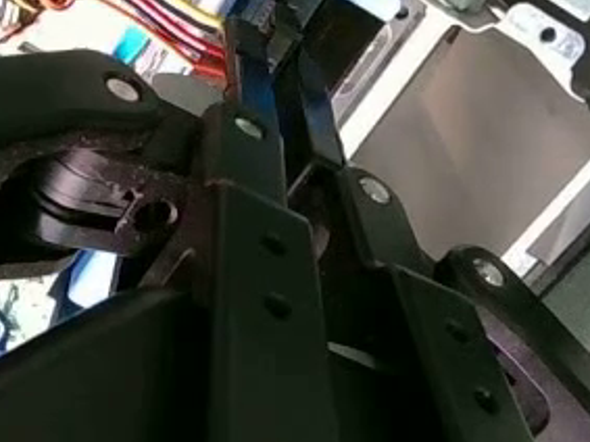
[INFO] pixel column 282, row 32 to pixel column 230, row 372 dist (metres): 0.092
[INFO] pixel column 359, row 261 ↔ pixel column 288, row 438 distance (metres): 0.042
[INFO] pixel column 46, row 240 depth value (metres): 0.110
